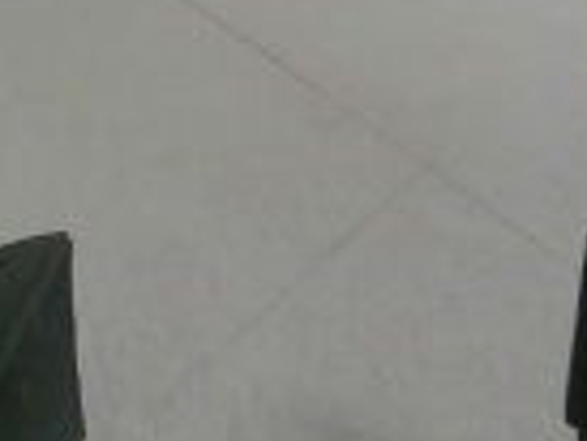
The depth of the surface at (383, 293) is 16 centimeters.
Checking the surface at (567, 27) against the surface at (2, 254), the one with less depth is the surface at (2, 254).
The z-distance from the camera to the surface at (422, 229) is 17 centimeters.
Measured in 3D, the distance from the surface at (460, 74) to the surface at (2, 254) is 12 centimeters.
The straight-line distance between the surface at (567, 27) and the surface at (383, 378) is 9 centimeters.
The distance separating the surface at (516, 62) and the surface at (422, 229) is roughly 5 centimeters.
The surface at (383, 378) lies at roughly 15 centimeters from the camera.
